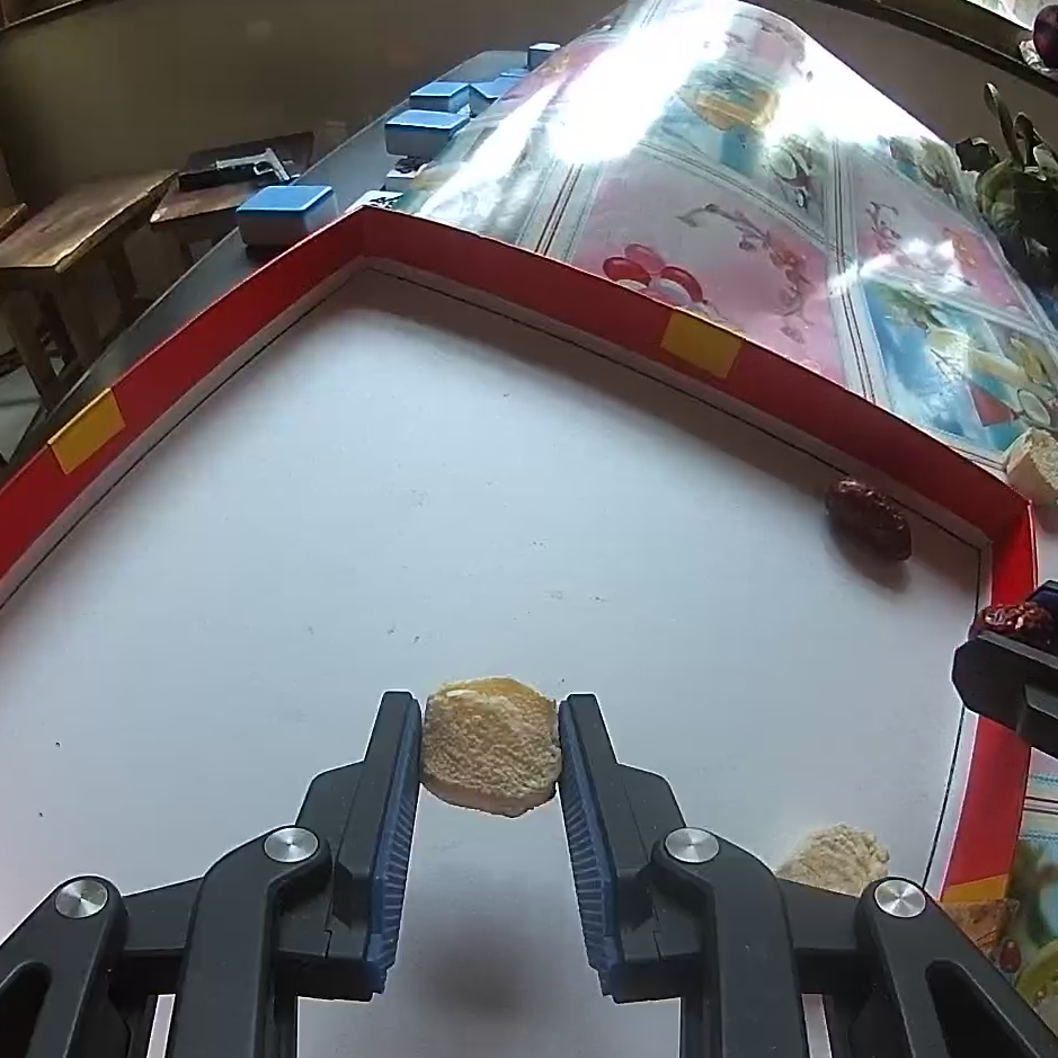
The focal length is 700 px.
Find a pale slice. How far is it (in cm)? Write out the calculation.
Position in the image: (490, 748)
Edges: (491, 677), (491, 815)
Size in pixels = 815 - 677 = 138 px
Real size ≈ 2.4 cm
Depth = focal length × real size / size in pixels = 700 × 2.4 / 138 = 12.2 cm
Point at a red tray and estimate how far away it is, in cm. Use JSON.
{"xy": [676, 348], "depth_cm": 21.5}
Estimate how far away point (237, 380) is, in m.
0.22
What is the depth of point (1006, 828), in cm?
11.8
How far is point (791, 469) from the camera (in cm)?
20.9
